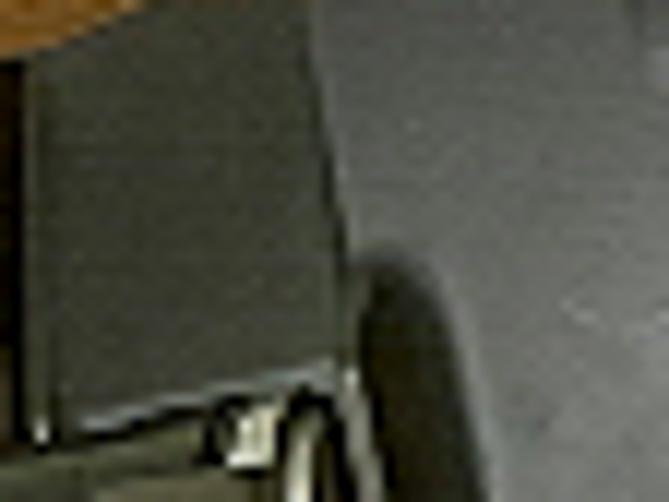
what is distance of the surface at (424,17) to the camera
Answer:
48.4 cm
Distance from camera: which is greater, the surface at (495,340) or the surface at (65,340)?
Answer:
the surface at (65,340)
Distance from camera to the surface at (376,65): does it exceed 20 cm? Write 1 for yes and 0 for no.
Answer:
1
